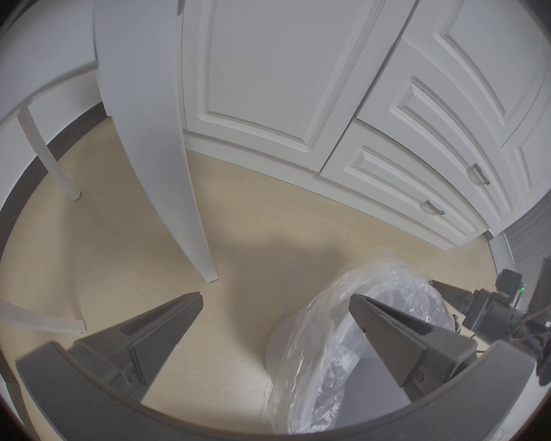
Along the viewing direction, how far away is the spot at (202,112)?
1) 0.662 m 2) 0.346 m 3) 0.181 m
2
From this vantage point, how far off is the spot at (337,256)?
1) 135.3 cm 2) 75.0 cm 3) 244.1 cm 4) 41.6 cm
4
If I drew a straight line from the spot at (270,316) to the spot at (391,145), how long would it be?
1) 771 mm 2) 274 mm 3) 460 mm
3
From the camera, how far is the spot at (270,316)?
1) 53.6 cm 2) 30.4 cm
2
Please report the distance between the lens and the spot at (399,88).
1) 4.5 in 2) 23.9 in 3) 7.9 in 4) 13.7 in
3
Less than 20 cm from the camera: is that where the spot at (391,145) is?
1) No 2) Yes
1
